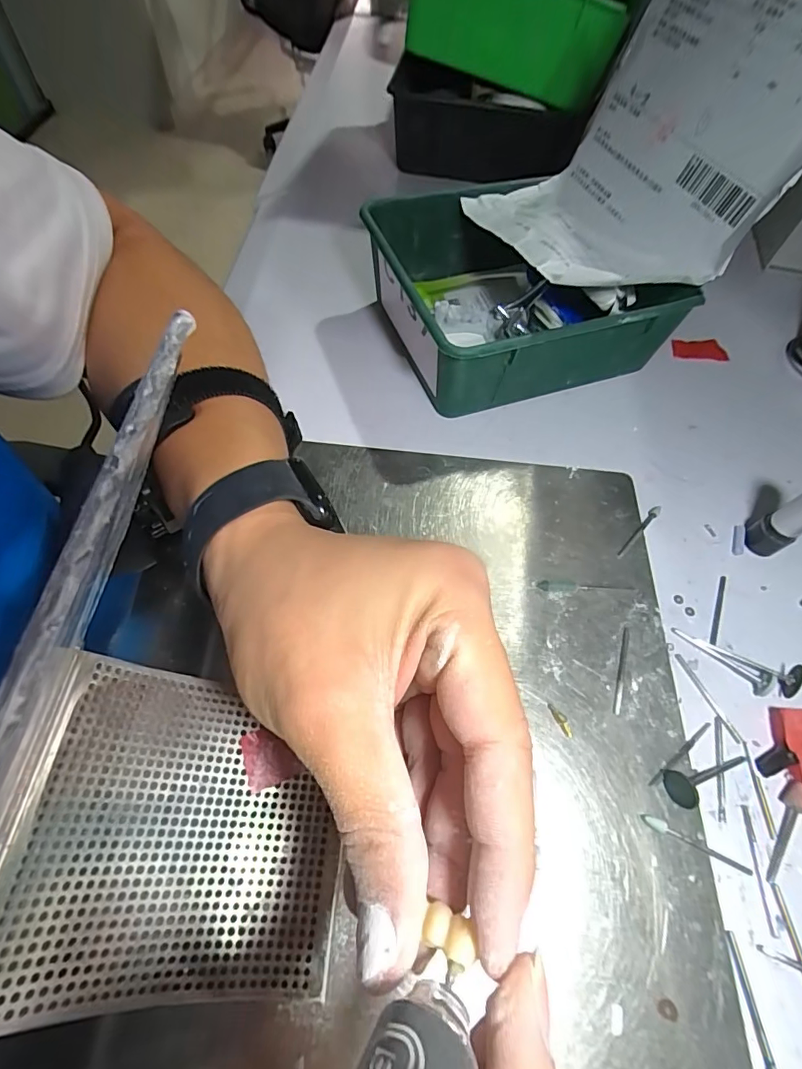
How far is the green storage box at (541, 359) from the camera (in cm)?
31.9
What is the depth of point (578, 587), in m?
0.246
